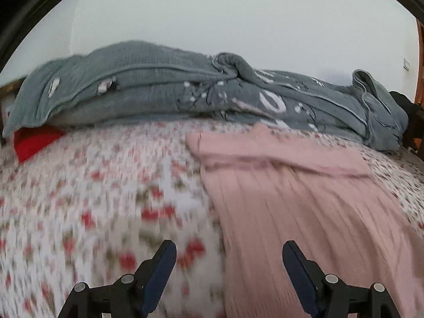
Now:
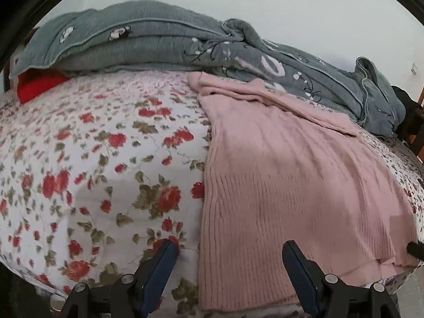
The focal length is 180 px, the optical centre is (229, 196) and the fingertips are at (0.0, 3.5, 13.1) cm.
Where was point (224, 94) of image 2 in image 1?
[230, 167]
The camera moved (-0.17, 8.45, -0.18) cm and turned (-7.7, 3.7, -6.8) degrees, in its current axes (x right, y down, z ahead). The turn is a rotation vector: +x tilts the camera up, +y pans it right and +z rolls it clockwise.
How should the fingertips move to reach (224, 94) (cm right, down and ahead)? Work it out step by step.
In image 1: (230, 167)
Lens distortion: too large to triangulate
Estimated depth ≈ 26.2 cm
Right of the camera ≈ -0.7 cm
Down from the camera ≈ -16.7 cm
Offset = (right, down, depth) − fingertips = (-0.7, -16.7, 26.2) − (0.0, 3.5, 13.1) = (-0.7, -20.2, 13.1) cm
Would the fingertips close on that exact spot? no
